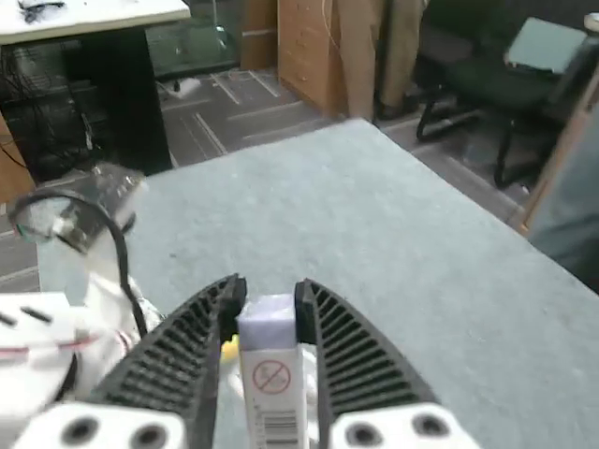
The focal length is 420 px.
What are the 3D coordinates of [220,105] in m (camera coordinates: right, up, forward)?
(-0.358, 0.550, 2.047)

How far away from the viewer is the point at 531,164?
166.0cm

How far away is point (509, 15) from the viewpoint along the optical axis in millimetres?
1541

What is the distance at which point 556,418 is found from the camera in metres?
0.397

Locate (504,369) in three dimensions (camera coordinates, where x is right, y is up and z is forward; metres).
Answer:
(0.212, -0.152, 0.435)

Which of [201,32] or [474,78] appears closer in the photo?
[474,78]

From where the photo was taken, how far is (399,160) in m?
0.695

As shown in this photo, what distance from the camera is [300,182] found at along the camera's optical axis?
658mm

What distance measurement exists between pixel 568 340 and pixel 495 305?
0.254ft

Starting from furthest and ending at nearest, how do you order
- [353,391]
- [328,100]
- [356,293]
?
[328,100] > [356,293] > [353,391]

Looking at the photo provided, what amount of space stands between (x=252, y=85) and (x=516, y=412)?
2.036 m

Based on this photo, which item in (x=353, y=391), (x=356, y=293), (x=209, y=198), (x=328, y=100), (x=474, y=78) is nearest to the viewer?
(x=353, y=391)

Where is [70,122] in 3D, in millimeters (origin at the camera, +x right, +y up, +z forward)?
(-884, 385, 1687)

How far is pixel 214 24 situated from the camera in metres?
2.123

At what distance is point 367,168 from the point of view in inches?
26.78

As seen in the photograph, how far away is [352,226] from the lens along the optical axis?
588 mm

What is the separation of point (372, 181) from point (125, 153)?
103.1 cm

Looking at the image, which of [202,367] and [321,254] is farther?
[321,254]

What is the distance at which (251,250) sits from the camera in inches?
22.07

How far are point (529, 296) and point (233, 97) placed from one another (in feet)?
6.034

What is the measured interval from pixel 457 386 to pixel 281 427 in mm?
356

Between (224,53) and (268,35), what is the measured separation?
0.812ft

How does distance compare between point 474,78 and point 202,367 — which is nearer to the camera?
point 202,367
